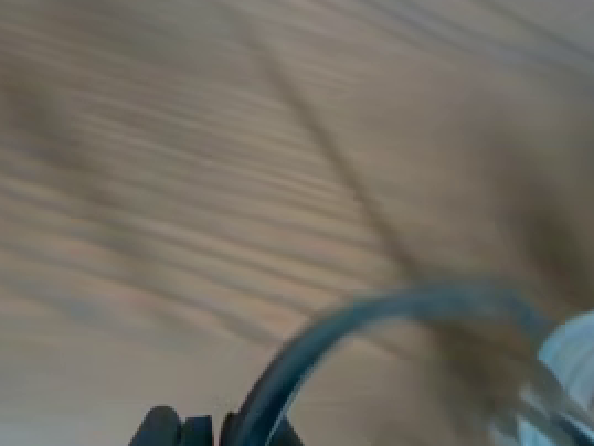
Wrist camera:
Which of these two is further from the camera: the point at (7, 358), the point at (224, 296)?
The point at (224, 296) is more distant.
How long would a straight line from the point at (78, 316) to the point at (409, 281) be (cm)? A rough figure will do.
19 cm or so.
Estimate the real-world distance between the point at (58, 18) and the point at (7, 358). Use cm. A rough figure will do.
Around 17 cm.
